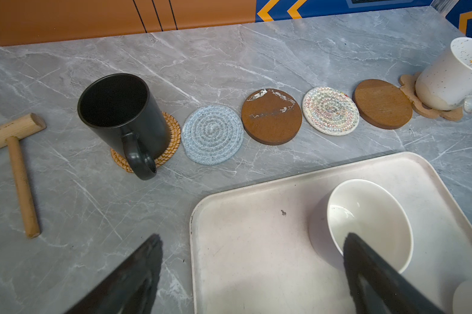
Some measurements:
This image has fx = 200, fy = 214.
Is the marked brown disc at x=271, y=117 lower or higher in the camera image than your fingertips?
Higher.
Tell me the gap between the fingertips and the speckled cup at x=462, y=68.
42.8cm.
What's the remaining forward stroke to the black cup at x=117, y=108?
22.0cm.
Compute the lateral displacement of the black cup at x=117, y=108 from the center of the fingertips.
19.6cm to the left.
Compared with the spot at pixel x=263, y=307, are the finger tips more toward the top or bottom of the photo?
Top.
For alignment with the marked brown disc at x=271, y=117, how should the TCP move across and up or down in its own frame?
3.6cm to the right, 5.3cm down.
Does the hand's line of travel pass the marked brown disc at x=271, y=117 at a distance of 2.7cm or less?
Nope.
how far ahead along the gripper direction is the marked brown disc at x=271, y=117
26.8cm.
